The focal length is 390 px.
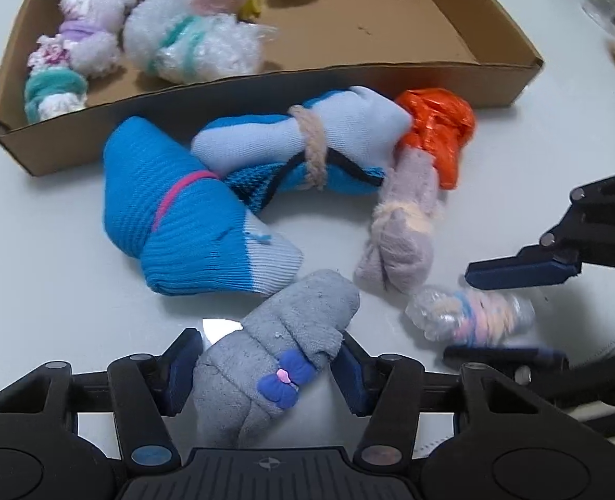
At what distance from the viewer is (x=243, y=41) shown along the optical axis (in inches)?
6.87

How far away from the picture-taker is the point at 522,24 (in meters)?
0.31

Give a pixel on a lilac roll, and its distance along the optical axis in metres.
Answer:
(404, 222), 0.164 metres

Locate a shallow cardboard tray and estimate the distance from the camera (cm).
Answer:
(217, 102), 16.5 cm

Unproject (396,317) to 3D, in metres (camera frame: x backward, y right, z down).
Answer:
(-0.182, 0.043, 0.032)

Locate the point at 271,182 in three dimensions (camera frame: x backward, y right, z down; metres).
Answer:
(-0.160, -0.015, -0.028)

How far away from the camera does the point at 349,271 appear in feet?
0.61

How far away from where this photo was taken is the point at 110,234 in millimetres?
143

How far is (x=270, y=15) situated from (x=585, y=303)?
28.2cm

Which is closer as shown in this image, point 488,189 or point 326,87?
point 326,87

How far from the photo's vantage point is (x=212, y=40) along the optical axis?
0.17 meters

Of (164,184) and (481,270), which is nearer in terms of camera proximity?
(164,184)

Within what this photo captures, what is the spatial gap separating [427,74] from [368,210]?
8.0 cm

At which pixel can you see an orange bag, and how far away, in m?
[439,127], 0.186 m

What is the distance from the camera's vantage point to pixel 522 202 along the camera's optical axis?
21.9 cm

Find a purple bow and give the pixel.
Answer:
[298,368]

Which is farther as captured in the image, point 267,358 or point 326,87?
point 326,87

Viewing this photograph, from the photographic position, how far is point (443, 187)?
0.19 metres

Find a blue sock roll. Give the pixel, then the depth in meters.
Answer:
[177,215], 0.137 meters

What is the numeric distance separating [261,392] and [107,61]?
0.19m

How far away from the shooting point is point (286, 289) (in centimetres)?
14.6

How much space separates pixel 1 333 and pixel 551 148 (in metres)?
0.37
